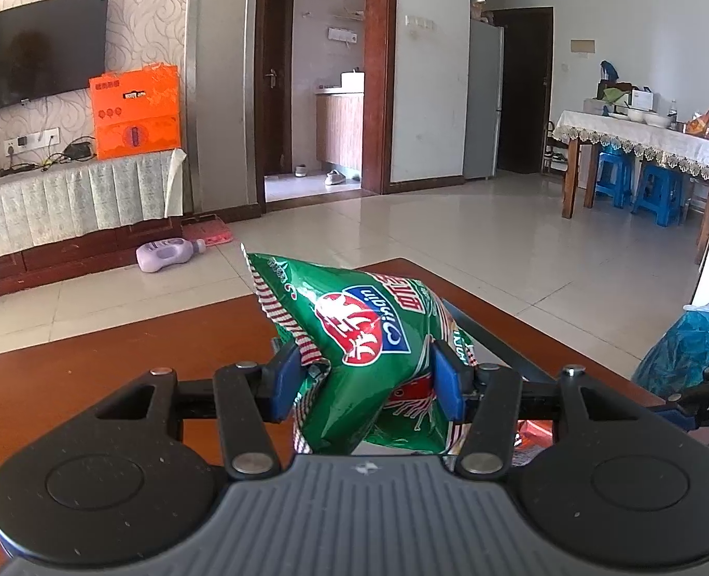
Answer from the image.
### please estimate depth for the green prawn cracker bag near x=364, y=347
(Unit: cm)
12.9 cm

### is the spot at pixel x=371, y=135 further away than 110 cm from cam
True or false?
true

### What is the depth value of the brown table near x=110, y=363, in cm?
32.4 cm

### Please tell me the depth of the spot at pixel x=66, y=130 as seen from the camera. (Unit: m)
1.469 m

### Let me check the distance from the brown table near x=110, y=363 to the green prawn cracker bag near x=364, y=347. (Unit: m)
0.319 m

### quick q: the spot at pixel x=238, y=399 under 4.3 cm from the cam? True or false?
false

